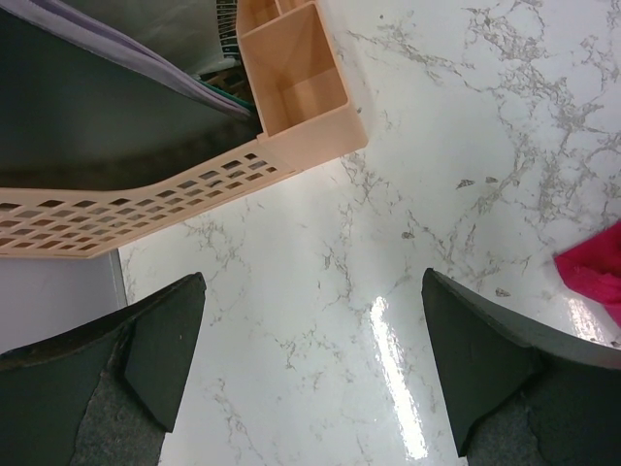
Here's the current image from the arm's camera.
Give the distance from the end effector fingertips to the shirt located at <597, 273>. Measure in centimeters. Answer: 23.4
